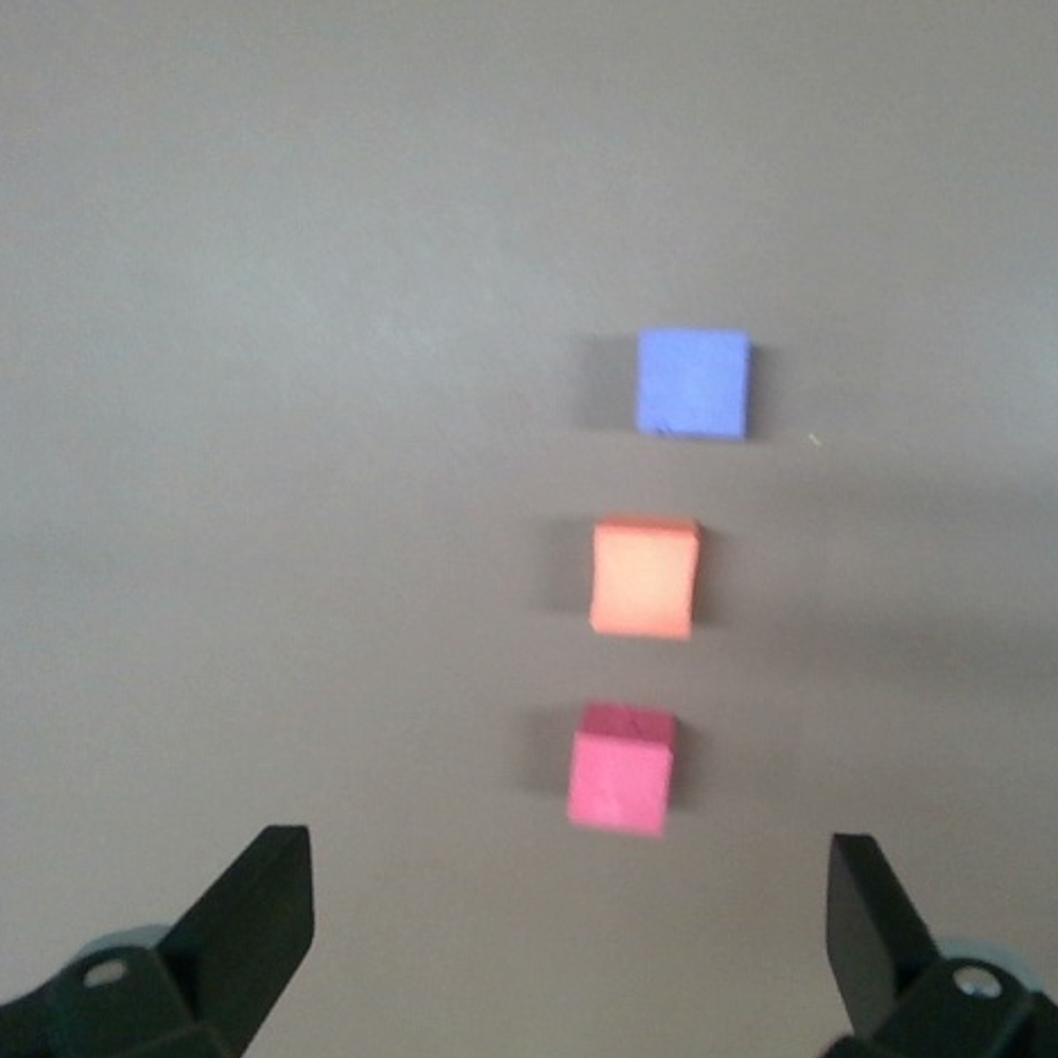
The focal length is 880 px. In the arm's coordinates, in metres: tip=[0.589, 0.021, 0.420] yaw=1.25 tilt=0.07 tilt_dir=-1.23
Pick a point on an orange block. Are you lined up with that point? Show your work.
Orange block: at (647, 577)
Going straight down, the gripper lands at: (646, 572)
Offset right in the image ≈ 0.001 m
Offset up in the image ≈ -0.003 m
Image right, in the arm's axes = (cos(yaw), sin(yaw)) = (cos(1.25), sin(1.25)) = (0.315, 0.949)
Image up, in the arm's axes = (-sin(yaw), cos(yaw)) = (-0.949, 0.315)
Move = offset right * image right + offset up * image up = 0.001 * (0.315, 0.949) + (-0.003) * (-0.949, 0.315) = (0.003, 0.000) m
Target = tip + move = (0.589, 0.021) + (0.003, 0.000) = (0.592, 0.021) m
Length of the move = sqrt(0.003^2 + 0.000^2) = 0.003 m
Lined up (within 0.02 m)? 0.003 < 0.02, so yes
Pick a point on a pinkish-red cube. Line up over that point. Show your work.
Pinkish-red cube: at (625, 772)
Going straight down, the gripper lands at: (646, 572)
Offset right in the image ≈ -0.016 m
Offset up in the image ≈ -0.126 m
Image right, in the arm's axes = (cos(yaw), sin(yaw)) = (cos(1.25), sin(1.25)) = (0.315, 0.949)
Image up, in the arm's axes = (-sin(yaw), cos(yaw)) = (-0.949, 0.315)
Move = offset right * image right + offset up * image up = -0.016 * (0.315, 0.949) + (-0.126) * (-0.949, 0.315) = (0.115, -0.055) m
Target = tip + move = (0.589, 0.021) + (0.115, -0.055) = (0.704, -0.034) m
Length of the move = sqrt(0.115^2 + (-0.055)^2) = 0.127 m
Lined up to begin with (within 0.02 m)? 0.127 >= 0.02, so no
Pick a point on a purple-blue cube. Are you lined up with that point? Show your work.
Purple-blue cube: at (695, 385)
Going straight down, the gripper lands at: (646, 572)
Offset right in the image ≈ 0.031 m
Offset up in the image ≈ 0.110 m
Image right, in the arm's axes = (cos(yaw), sin(yaw)) = (cos(1.25), sin(1.25)) = (0.315, 0.949)
Image up, in the arm's axes = (-sin(yaw), cos(yaw)) = (-0.949, 0.315)
Move = offset right * image right + offset up * image up = 0.031 * (0.315, 0.949) + 0.110 * (-0.949, 0.315) = (-0.095, 0.064) m
Target = tip + move = (0.589, 0.021) + (-0.095, 0.064) = (0.494, 0.085) m
Length of the move = sqrt((-0.095)^2 + 0.064^2) = 0.115 m
Lined up (within 0.02 m)? 0.115 >= 0.02, so no
